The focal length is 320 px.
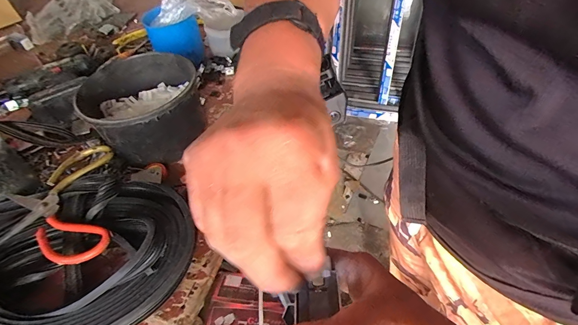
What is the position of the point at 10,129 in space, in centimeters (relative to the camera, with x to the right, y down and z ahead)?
(-42.9, -5.0, 49.0)

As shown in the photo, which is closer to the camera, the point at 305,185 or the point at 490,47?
the point at 305,185

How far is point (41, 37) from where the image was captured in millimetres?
723

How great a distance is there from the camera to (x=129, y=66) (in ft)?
1.770

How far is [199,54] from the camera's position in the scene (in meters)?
0.721

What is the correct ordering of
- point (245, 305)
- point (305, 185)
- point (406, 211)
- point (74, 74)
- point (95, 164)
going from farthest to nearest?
point (245, 305), point (74, 74), point (95, 164), point (406, 211), point (305, 185)

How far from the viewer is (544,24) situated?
0.150m

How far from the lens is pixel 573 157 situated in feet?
0.608

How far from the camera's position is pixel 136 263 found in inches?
13.89

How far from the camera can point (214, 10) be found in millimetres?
653

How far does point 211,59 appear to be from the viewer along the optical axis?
685mm

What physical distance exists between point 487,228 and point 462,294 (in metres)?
0.164

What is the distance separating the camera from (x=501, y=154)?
225 mm

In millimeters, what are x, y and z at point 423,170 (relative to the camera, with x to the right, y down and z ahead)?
(131, 8, 312)

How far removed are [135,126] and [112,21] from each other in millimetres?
533

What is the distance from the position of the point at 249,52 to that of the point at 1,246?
1.319 feet

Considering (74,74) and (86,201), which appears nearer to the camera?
(86,201)

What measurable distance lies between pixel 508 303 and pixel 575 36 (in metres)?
0.310

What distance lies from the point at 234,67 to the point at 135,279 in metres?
0.472

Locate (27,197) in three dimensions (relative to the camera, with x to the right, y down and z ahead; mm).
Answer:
(-369, 49, 450)

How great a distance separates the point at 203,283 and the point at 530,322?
35.7 centimetres

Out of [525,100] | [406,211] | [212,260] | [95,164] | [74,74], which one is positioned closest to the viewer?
[525,100]

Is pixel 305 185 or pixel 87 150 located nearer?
pixel 305 185
